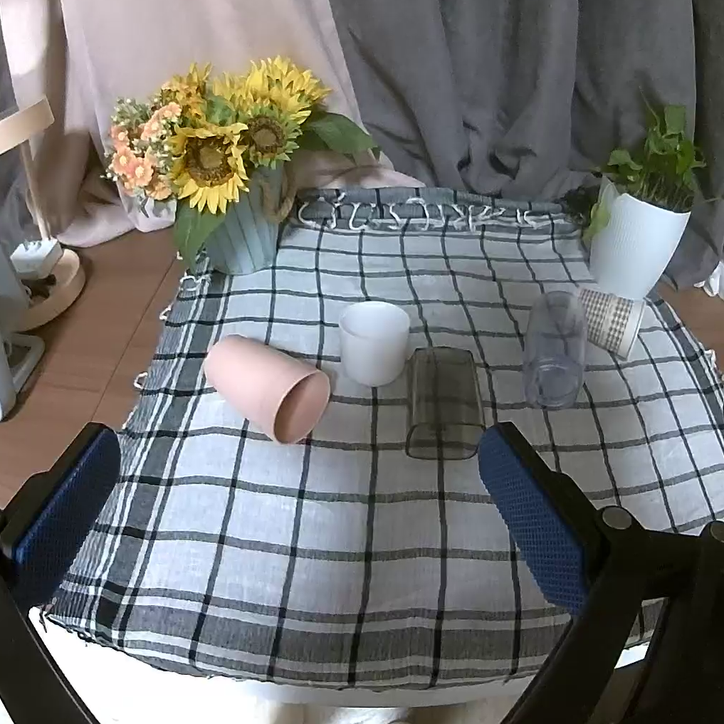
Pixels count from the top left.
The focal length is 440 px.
If pixel size alone were used to judge real size, would that method overestimate or underestimate the pink cup @ x=269, y=386 relative to the sunflower vase?

overestimate

If the smoky square cup @ x=443, y=404 had been mistakenly moved to exactly where the checkered paper cup @ x=614, y=321 is, which way would it need to go back in the image, left or right?

left

Hooking the white plant pot @ x=636, y=246 and towing it leftward across the picture would take it which way, toward the centre or away from the centre?

toward the centre

Which way, right or left in the camera view, would the sunflower vase need to slide to close the horizontal gap with the white cup @ x=374, y=342?

right

Trimming the image from the bottom edge upward, which of the sunflower vase or the smoky square cup @ x=443, y=404 stays visible longer?

the sunflower vase

Measuring x from the photo's centre, increasing to the left, is the sunflower vase's horizontal error positive or negative?

positive

